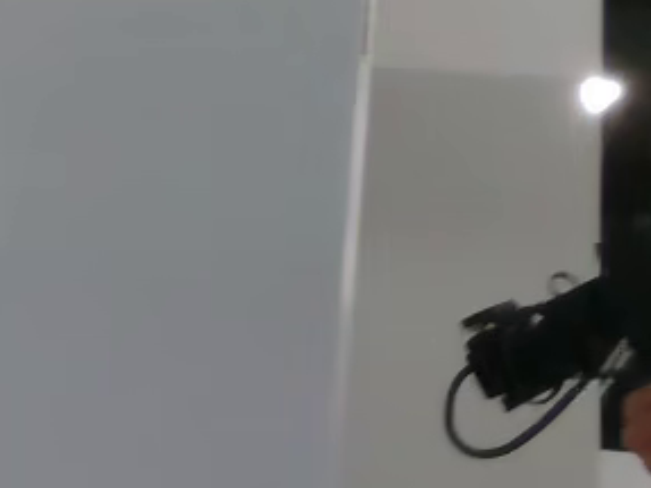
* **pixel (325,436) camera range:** 31 in
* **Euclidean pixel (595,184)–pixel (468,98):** 8 in
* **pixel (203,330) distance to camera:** 32 in
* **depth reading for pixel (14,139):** 34 in
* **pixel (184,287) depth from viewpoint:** 32 in
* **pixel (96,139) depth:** 34 in
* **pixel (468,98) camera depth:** 76 in
